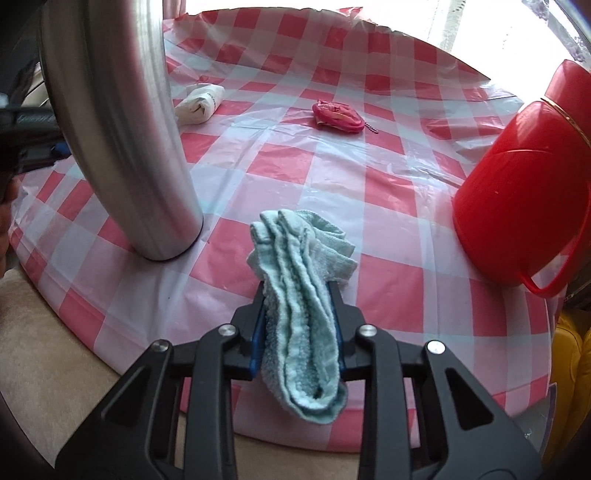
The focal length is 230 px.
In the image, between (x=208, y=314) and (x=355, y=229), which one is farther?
(x=355, y=229)

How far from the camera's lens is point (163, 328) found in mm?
116

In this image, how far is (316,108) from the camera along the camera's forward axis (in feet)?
0.871

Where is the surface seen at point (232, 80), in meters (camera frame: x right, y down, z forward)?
(-0.131, -0.298, 0.366)

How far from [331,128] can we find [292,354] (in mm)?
270

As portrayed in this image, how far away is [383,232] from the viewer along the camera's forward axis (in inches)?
7.10

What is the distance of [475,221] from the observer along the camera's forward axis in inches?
6.42

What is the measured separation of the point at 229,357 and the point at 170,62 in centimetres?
51.0

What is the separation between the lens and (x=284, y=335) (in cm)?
7.5

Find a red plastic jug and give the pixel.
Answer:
(525, 192)

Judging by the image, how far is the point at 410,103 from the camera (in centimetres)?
36.3

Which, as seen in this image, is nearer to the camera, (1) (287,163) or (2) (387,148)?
(1) (287,163)

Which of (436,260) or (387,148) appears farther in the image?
(387,148)

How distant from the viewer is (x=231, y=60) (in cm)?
38.0

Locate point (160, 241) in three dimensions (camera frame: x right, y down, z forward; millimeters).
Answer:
(-89, 7, 128)

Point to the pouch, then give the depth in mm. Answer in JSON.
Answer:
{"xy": [338, 116], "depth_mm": 257}

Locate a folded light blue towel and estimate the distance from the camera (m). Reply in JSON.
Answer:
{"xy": [299, 259], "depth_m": 0.091}

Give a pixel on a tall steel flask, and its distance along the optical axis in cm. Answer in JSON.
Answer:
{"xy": [122, 129], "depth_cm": 6.8}

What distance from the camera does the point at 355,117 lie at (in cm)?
27.2

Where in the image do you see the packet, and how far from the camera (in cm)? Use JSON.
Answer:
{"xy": [200, 103], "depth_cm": 22.8}

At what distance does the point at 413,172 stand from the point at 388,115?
169mm

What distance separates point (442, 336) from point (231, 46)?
60.6cm
